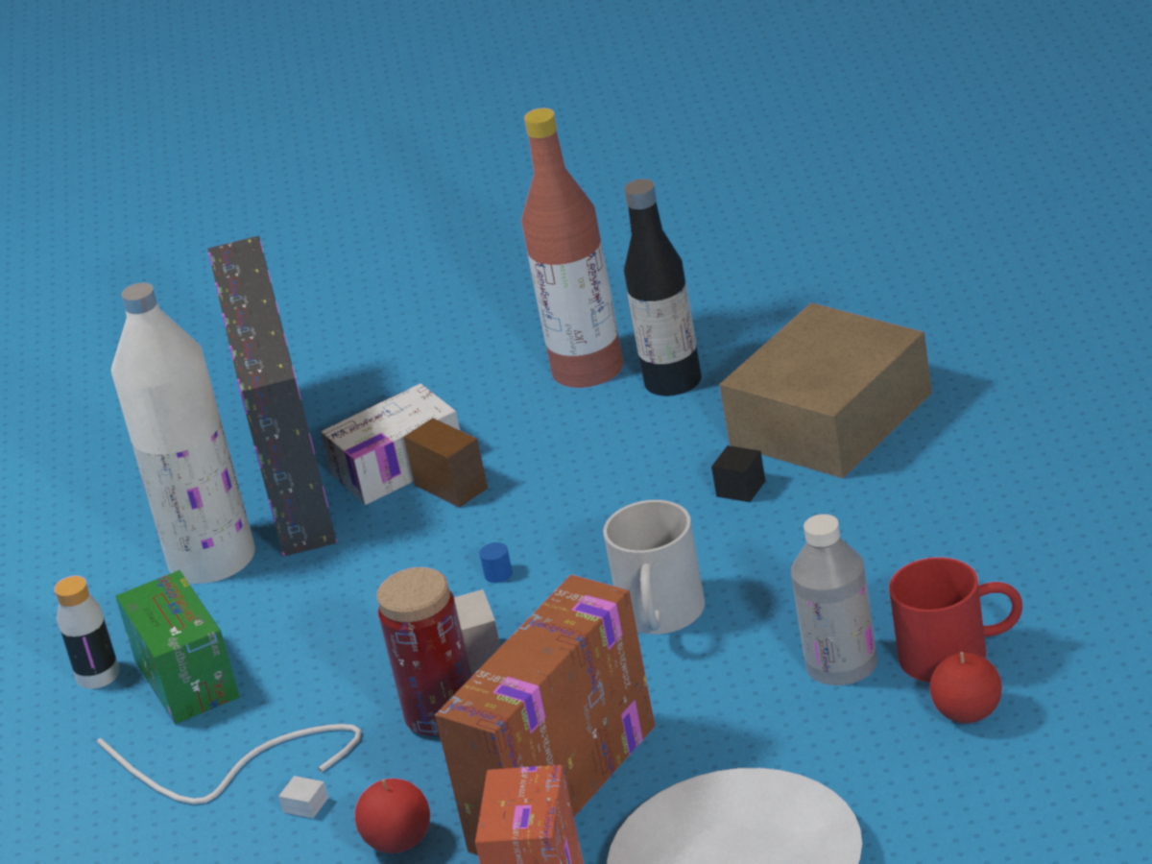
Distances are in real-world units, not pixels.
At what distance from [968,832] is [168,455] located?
2.859ft

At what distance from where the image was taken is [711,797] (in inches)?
108.20

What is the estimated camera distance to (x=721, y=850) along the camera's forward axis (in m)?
2.705

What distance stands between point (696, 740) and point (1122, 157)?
103.5cm

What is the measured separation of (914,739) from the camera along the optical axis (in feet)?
9.148

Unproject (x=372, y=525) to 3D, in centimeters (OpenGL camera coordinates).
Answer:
(-20.1, -9.3, -319.0)

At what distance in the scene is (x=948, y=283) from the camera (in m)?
3.386

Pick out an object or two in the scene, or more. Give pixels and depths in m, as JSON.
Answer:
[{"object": "cylinder", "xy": [495, 563], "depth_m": 3.063}, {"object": "block", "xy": [445, 462], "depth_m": 3.163}]

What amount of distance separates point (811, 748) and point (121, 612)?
677 millimetres

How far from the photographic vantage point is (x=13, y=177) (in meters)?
3.930

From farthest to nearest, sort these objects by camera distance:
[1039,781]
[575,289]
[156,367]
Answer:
[575,289]
[156,367]
[1039,781]

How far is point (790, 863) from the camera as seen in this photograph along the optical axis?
2.677 meters

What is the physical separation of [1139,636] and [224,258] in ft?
3.341

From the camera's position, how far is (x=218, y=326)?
355.6cm

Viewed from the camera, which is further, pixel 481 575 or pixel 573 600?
pixel 481 575

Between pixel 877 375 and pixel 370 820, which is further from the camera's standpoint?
pixel 877 375

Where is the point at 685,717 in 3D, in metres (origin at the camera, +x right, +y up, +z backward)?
(0.098, -0.254, -2.864)

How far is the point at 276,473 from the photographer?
3117 millimetres
